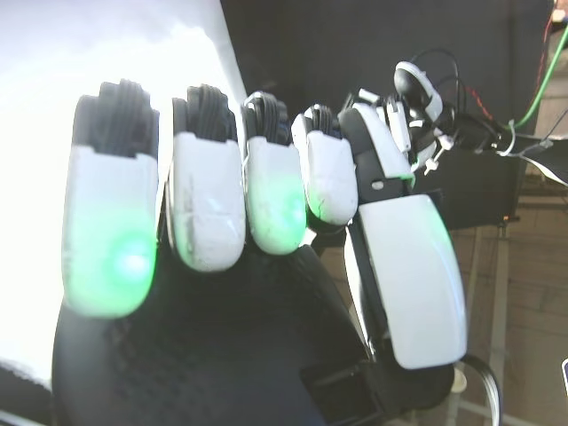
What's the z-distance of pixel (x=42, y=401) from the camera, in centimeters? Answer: 37.5
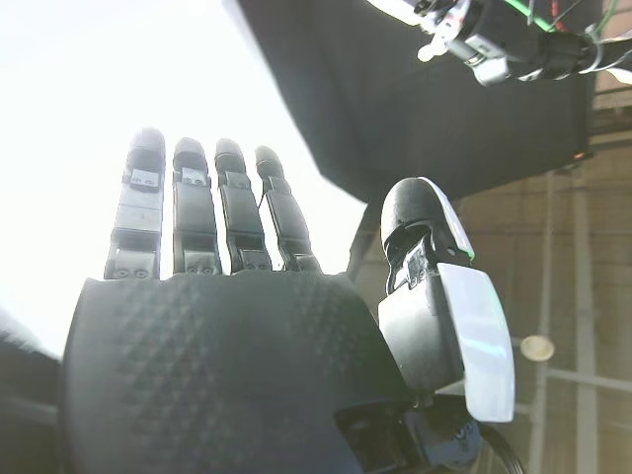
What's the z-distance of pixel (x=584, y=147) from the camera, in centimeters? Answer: 100.3
